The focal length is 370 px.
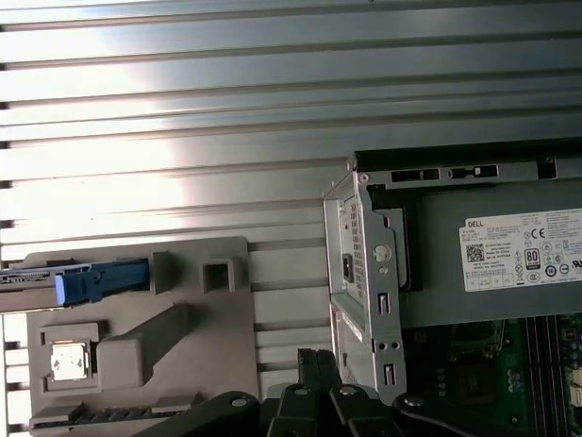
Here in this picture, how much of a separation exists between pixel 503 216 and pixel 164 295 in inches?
11.73

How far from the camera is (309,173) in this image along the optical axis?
0.38 meters

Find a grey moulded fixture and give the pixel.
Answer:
(181, 343)

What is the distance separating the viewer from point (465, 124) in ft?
1.26

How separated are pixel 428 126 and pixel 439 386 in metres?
0.26

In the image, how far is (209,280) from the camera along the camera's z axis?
34.3 cm

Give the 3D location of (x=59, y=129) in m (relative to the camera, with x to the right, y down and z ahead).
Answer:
(-0.234, -0.090, 0.376)

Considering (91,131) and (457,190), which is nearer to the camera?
(457,190)

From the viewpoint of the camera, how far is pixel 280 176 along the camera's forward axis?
37.7cm

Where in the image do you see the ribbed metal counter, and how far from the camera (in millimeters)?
[181, 106], 379 millimeters

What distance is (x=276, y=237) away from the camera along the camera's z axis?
14.71 inches

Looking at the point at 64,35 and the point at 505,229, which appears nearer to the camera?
the point at 505,229

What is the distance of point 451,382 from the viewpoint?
0.35 meters

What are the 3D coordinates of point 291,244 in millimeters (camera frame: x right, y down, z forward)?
(0, 27, 374)

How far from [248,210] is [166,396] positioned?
198 millimetres

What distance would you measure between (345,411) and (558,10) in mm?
481

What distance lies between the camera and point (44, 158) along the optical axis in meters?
0.37

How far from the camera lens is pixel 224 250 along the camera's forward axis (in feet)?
1.21

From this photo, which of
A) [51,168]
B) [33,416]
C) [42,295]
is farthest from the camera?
[51,168]
